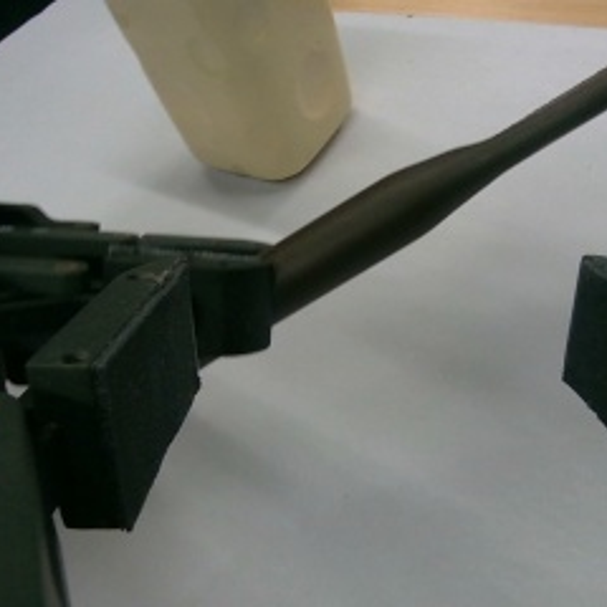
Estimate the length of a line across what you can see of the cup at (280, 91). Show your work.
True span ≈ 10.3 cm
Edges: (158, 91), (350, 91)
Span in pixels = 350 - 158 = 192 px
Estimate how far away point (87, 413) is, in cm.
6.8
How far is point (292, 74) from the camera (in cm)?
26.5
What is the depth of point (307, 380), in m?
0.230
